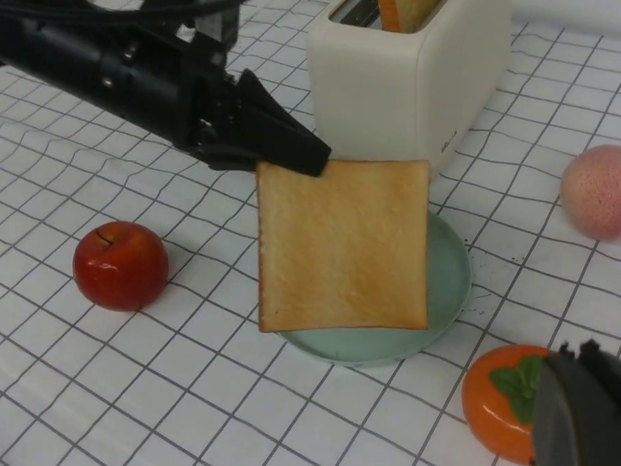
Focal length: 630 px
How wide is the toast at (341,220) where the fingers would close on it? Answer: approx. 11 cm
